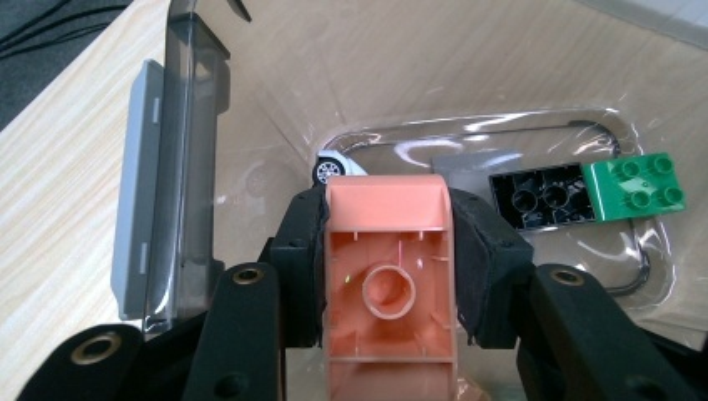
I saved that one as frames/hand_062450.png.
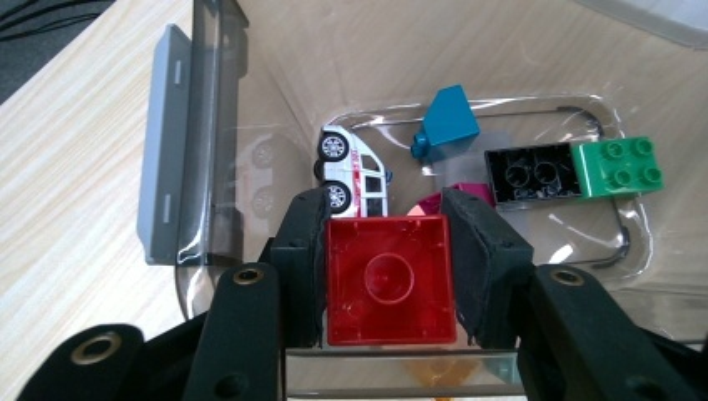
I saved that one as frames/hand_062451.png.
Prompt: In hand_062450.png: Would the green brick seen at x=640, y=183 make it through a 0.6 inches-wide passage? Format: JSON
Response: {"result": false}

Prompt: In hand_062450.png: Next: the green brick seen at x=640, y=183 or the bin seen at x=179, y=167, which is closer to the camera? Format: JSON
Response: {"result": "bin"}

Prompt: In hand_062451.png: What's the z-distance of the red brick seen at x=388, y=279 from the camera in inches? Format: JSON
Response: {"result_in": 3.5}

